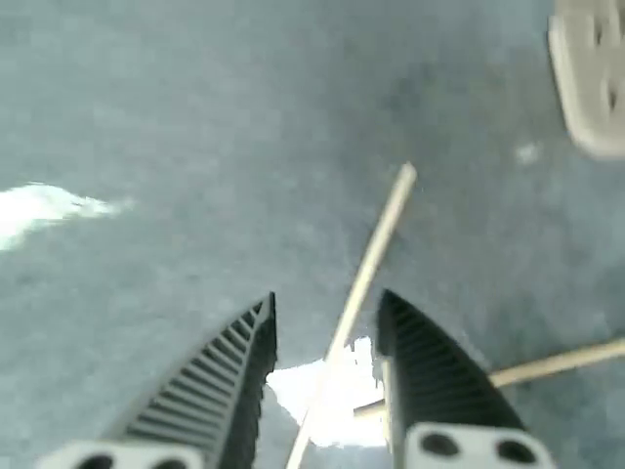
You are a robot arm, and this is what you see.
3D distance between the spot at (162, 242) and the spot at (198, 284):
28 mm
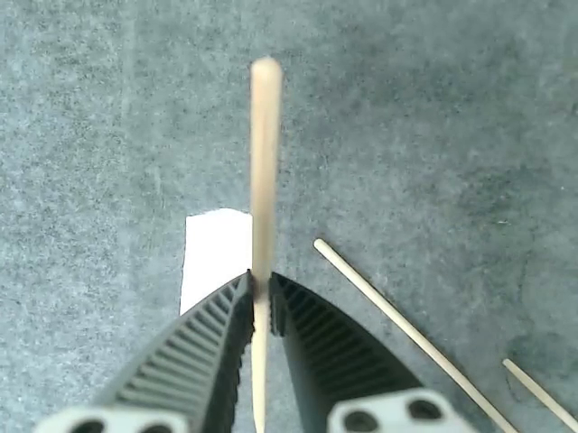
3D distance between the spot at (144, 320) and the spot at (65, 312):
46 mm
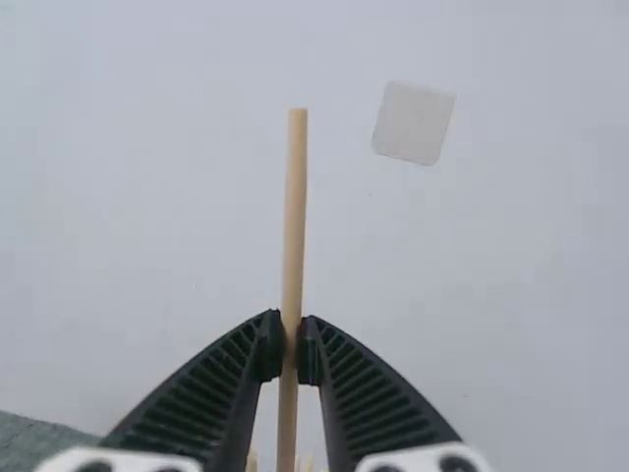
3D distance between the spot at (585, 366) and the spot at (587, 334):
30 mm
